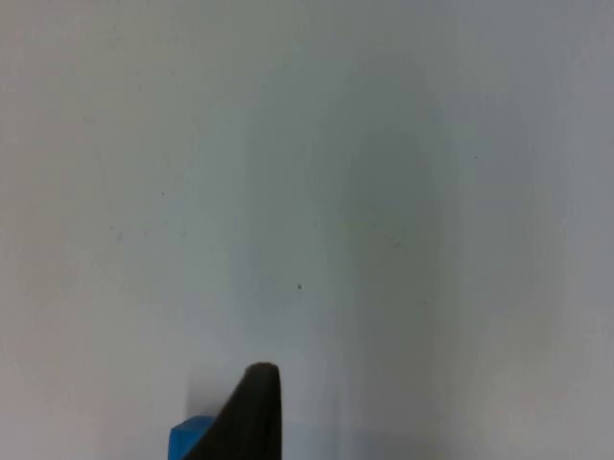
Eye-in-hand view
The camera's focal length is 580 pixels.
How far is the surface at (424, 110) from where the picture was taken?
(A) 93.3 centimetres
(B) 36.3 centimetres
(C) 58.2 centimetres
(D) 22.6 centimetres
B
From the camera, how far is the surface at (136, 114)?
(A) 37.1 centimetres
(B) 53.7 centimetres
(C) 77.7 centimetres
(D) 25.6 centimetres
A
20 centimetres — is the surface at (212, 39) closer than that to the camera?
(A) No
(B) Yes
A
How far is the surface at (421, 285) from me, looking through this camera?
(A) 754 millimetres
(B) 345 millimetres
B
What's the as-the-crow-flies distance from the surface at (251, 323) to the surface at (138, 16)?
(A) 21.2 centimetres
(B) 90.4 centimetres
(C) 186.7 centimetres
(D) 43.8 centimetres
A
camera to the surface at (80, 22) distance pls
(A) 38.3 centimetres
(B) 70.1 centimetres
A
